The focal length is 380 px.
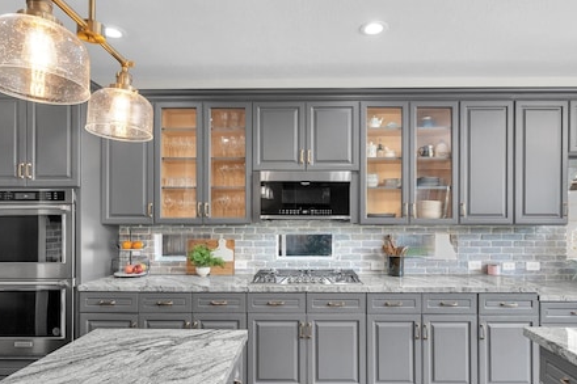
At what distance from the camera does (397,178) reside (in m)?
3.27

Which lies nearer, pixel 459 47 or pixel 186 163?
pixel 459 47

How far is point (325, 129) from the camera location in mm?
3236

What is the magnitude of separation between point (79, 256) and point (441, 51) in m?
3.14

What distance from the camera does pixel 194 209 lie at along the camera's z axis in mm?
3278

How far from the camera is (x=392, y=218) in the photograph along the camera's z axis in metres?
3.20

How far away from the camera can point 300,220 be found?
11.2ft

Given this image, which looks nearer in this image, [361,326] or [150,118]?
[150,118]

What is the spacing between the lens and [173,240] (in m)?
3.56

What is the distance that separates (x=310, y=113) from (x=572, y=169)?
2456mm

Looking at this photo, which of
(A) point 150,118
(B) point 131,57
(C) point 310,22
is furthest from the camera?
(B) point 131,57

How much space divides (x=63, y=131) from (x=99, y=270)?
3.78 ft

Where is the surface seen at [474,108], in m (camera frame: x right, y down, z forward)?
(1.56, -0.70, 3.18)

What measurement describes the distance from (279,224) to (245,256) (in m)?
0.43

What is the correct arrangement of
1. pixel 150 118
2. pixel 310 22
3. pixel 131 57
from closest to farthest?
pixel 150 118 < pixel 310 22 < pixel 131 57

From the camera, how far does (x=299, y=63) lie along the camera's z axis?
121 inches

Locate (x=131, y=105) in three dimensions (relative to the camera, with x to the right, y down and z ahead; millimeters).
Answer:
(-596, -325, 1476)

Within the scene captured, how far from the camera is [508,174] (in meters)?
3.13

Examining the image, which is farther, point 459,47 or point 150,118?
point 459,47

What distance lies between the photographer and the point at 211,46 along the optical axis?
2.79 meters

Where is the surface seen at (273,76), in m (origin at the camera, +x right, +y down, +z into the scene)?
(-0.13, -1.00, 3.38)

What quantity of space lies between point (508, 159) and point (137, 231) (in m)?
3.35

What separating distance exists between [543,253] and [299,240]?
2.25 meters
